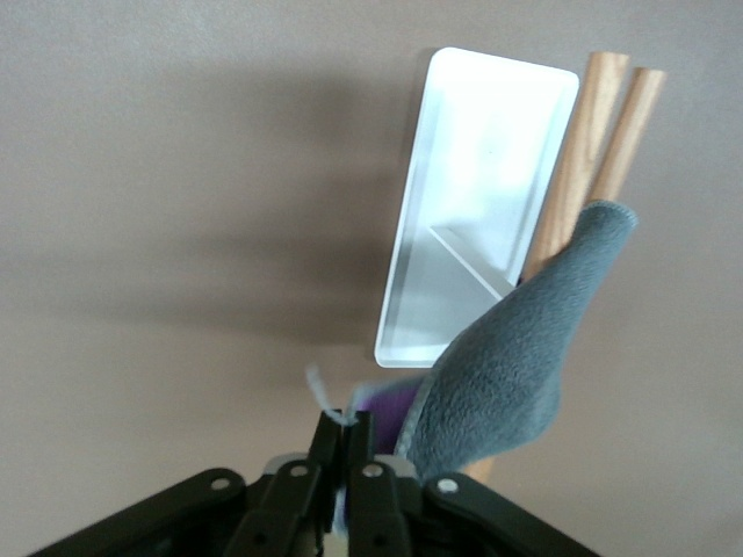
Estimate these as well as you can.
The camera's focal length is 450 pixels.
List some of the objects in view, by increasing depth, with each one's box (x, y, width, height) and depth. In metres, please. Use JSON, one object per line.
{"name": "wooden stick", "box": [522, 52, 107, 228], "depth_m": 0.200}
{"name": "wooden stick", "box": [589, 68, 77, 133], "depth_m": 0.214}
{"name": "white rectangular tray", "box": [375, 48, 203, 319], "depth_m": 0.305}

